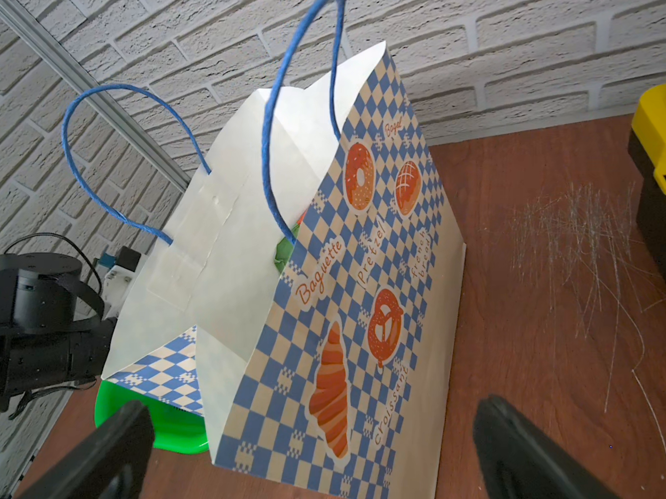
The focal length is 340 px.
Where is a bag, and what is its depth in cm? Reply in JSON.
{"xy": [323, 348], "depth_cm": 20.1}
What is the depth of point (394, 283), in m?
0.27
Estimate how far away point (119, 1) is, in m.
0.59
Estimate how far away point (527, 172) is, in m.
0.46
